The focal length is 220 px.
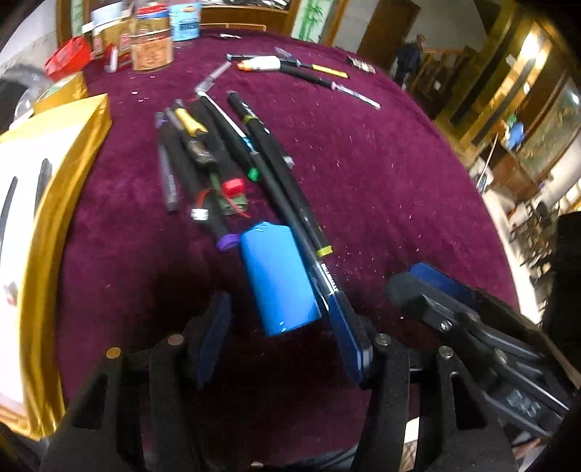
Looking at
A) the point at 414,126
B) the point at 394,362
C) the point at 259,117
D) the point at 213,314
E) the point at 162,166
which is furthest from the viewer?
the point at 414,126

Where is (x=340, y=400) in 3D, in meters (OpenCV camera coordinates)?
(0.038, 0.102, 0.110)

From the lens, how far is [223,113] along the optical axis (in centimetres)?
19.9

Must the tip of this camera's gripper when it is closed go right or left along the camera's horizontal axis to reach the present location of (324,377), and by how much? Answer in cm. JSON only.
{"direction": "right", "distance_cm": 2.7}

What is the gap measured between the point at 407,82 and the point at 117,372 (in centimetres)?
364.9

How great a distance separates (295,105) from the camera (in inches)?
10.15

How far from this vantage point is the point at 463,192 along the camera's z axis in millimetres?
272

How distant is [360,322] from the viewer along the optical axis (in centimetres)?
8.4

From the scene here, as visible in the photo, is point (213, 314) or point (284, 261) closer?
point (213, 314)

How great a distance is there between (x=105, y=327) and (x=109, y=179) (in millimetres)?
123

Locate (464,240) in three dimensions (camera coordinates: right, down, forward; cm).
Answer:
(23.2, 0.2, 21.2)

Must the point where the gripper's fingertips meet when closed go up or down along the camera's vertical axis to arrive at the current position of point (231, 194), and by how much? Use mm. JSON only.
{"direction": "up", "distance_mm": 65}

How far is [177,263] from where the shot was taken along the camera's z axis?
0.132 metres

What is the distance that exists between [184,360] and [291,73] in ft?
1.373

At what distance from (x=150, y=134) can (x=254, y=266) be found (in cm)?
17.6

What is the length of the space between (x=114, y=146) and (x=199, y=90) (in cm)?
13.6

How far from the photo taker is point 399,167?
244mm

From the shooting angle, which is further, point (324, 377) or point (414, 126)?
point (414, 126)

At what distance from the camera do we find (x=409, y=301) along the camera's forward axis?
90 mm

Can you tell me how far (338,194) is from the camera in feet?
0.631

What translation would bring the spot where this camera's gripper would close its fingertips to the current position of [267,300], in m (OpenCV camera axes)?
(-0.007, -0.001, -0.011)

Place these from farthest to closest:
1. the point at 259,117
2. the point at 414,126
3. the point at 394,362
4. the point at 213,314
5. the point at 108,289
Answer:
the point at 414,126, the point at 259,117, the point at 108,289, the point at 213,314, the point at 394,362

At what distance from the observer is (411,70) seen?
202.7cm

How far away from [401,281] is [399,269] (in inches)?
3.30

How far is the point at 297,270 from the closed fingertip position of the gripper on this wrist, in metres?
0.019

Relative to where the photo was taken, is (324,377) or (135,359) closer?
(135,359)

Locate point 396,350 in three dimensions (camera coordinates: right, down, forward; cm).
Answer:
(4.2, 4.0, 6.5)
